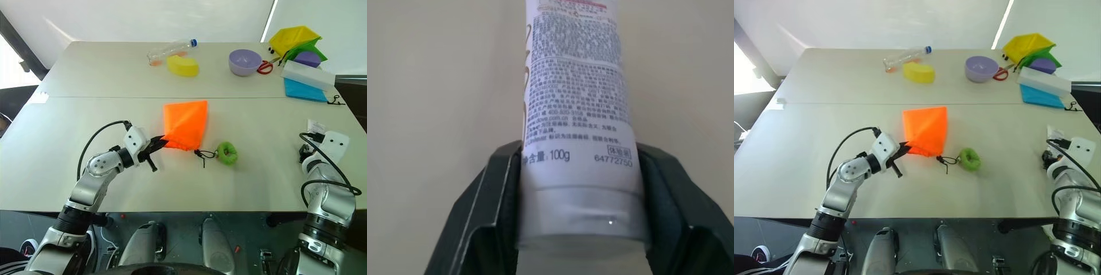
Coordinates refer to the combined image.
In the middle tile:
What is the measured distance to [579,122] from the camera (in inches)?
3.06

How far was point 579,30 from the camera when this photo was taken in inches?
4.16

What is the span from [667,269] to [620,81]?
6.3 centimetres

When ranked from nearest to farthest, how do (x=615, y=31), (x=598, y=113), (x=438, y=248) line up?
(x=438, y=248) < (x=598, y=113) < (x=615, y=31)

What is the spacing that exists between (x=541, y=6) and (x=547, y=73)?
39mm

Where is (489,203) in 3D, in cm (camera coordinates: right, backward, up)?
(-1.4, -6.1, -1.6)

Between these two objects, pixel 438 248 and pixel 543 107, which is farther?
pixel 543 107

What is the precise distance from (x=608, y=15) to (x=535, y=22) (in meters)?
0.034

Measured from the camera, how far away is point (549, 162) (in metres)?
0.072

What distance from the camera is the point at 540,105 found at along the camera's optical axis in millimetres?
84

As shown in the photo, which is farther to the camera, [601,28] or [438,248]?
[601,28]

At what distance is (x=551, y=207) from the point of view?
0.215 ft

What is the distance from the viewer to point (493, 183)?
6.6 centimetres

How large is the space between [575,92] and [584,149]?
22mm

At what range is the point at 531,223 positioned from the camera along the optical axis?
6.6 cm

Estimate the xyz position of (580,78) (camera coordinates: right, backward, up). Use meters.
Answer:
(0.011, -0.089, 0.020)

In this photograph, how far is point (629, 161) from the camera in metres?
0.075

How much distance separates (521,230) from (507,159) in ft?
0.065

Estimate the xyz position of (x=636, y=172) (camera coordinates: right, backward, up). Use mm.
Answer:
(25, -74, -10)

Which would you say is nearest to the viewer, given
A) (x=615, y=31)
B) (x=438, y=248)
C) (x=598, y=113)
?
(x=438, y=248)

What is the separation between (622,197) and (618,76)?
0.162ft

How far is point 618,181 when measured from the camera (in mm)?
70

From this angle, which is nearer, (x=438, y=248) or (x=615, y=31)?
(x=438, y=248)
